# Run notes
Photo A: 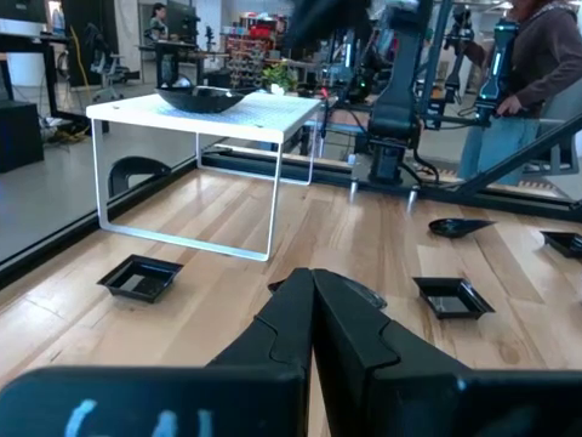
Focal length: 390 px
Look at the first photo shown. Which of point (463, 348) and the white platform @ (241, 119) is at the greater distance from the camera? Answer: the white platform @ (241, 119)
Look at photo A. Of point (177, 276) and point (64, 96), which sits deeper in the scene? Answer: point (64, 96)
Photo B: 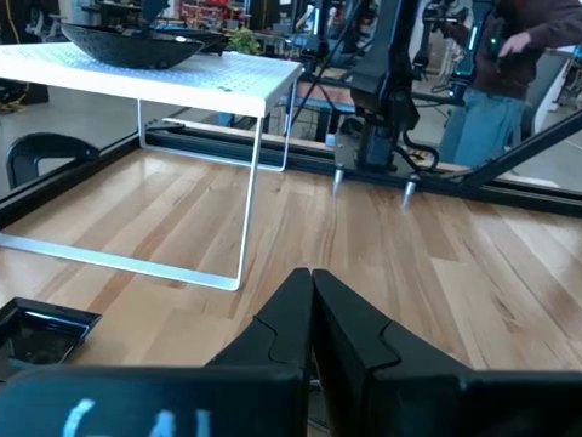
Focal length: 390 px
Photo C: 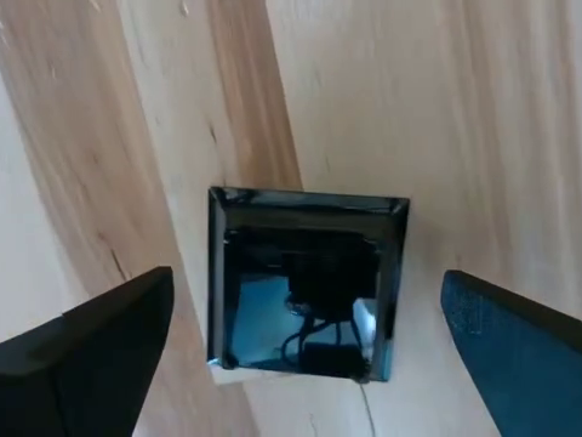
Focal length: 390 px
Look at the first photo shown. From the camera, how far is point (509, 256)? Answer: 0.55 metres
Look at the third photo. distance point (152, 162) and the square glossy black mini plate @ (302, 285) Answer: 0.06 metres
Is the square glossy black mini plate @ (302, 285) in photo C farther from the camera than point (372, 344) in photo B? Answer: yes
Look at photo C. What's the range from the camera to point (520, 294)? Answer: 0.11 metres
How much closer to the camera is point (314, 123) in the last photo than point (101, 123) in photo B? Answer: 3.26 metres
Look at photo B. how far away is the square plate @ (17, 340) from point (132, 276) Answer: 0.10 metres
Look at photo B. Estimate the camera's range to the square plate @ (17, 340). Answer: 0.24 metres
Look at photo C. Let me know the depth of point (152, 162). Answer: 0.12 metres
